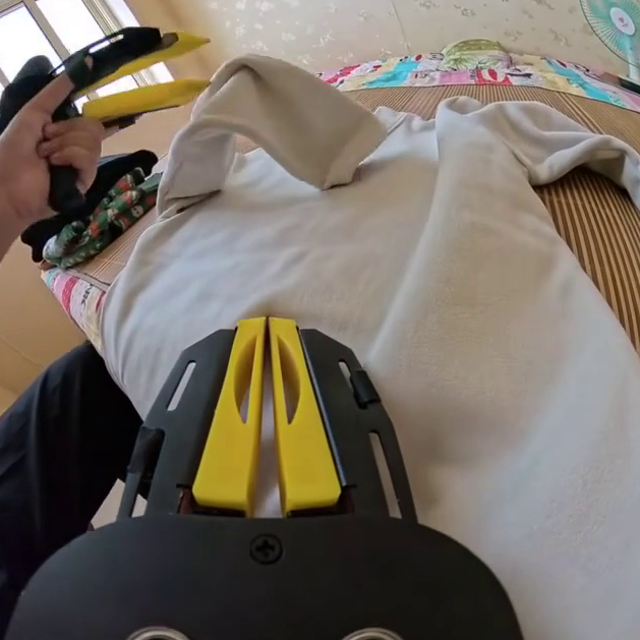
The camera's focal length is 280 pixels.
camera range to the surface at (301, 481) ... 6.1 centimeters.
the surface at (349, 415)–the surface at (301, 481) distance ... 2.5 centimeters.
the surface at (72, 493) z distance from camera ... 24.2 centimeters.
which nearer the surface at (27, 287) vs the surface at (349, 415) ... The surface at (349, 415).
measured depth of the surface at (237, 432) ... 7.0 centimeters.
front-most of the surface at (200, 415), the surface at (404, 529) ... The surface at (404, 529).
